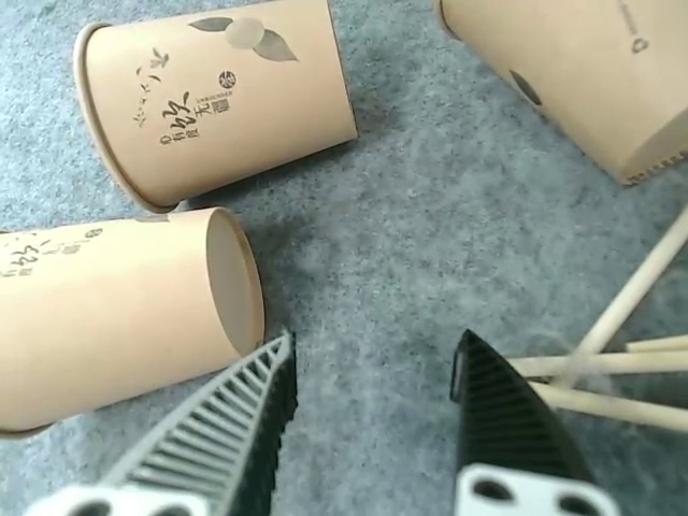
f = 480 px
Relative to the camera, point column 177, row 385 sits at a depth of 17.7 centimetres.
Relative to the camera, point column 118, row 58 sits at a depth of 14.3 centimetres.
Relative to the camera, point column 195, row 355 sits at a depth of 13.4 centimetres.
